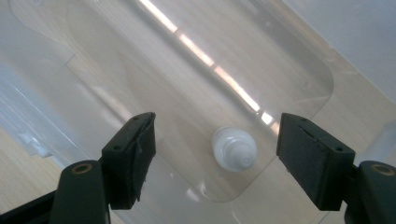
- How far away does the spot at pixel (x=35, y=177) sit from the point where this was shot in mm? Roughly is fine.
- Around 200 mm.
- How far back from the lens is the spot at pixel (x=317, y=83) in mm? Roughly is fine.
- Around 201 mm.
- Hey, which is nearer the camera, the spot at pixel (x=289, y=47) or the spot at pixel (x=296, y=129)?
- The spot at pixel (x=296, y=129).
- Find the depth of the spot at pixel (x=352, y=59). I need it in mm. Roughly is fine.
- Around 201 mm.
